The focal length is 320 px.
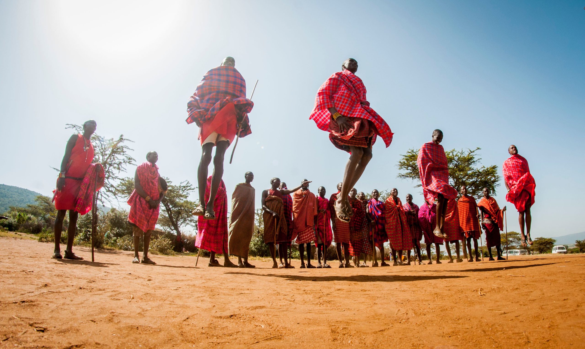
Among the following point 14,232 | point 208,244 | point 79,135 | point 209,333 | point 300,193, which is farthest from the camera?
point 14,232

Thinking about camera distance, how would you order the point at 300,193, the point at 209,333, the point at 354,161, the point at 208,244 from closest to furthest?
the point at 209,333 < the point at 354,161 < the point at 208,244 < the point at 300,193

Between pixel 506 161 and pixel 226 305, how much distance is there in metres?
7.70

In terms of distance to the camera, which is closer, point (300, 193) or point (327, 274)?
point (327, 274)

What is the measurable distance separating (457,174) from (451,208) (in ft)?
63.0

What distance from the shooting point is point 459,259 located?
8.91 m

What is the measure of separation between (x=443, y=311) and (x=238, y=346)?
1.14m

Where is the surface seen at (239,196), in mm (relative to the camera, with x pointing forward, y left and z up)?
(7234, 1191, -497)

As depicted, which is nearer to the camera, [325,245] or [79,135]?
[79,135]

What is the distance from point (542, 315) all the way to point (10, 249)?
790 centimetres

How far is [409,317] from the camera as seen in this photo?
1728 millimetres

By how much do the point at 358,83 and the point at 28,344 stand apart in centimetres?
394

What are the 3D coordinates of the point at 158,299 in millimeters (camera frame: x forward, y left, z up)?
(1983, 822, -767)

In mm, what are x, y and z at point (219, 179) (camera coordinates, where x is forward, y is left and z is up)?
(3932, 891, -65)

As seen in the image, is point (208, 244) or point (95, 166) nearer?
point (95, 166)

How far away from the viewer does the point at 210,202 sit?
3771mm

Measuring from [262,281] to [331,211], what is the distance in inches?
248

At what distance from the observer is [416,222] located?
32.9ft

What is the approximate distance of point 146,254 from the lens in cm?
656

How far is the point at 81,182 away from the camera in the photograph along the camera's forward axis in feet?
18.0

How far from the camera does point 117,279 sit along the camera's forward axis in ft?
8.70

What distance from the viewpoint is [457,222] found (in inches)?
362

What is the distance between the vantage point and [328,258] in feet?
63.7
